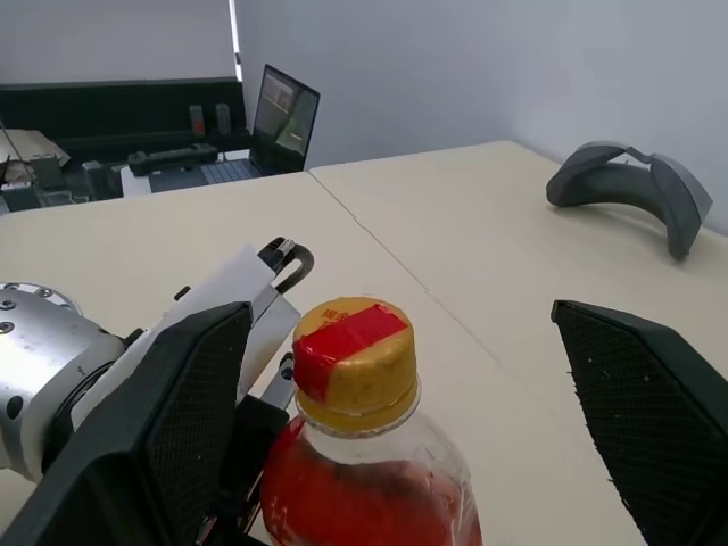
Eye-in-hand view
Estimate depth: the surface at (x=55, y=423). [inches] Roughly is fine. 6
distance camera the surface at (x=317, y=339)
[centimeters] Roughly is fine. 10
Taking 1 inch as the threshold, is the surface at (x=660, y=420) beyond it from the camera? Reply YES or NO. YES
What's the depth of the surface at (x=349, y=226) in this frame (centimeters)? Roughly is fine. 51
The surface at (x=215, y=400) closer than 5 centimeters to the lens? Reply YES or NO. NO
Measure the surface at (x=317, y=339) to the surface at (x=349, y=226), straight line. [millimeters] 418
